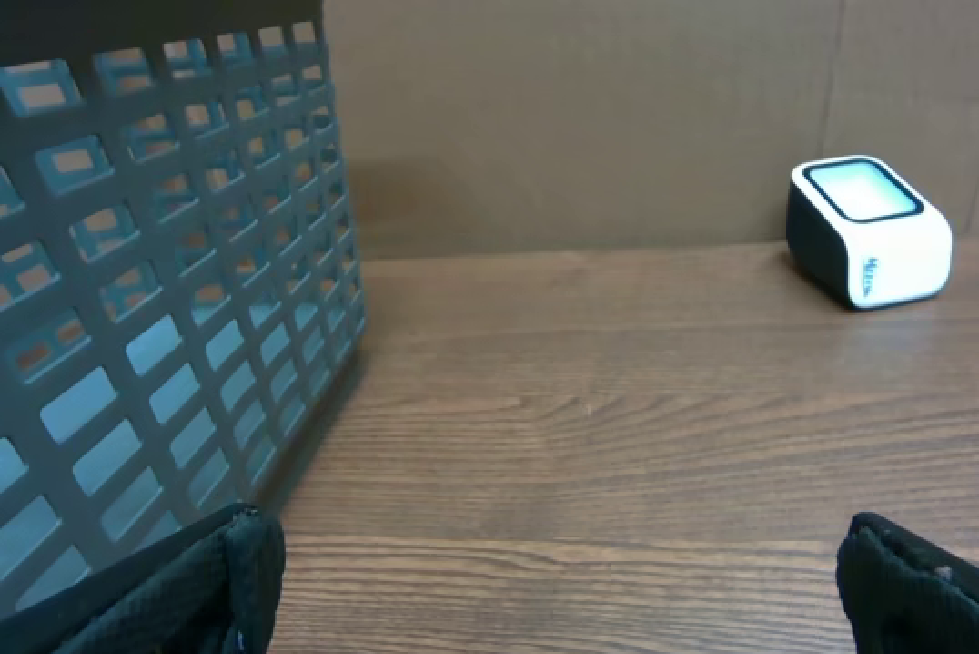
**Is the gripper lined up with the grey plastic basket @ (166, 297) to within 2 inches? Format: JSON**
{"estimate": false}

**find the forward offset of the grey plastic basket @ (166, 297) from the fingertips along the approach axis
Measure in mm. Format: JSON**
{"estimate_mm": 137}

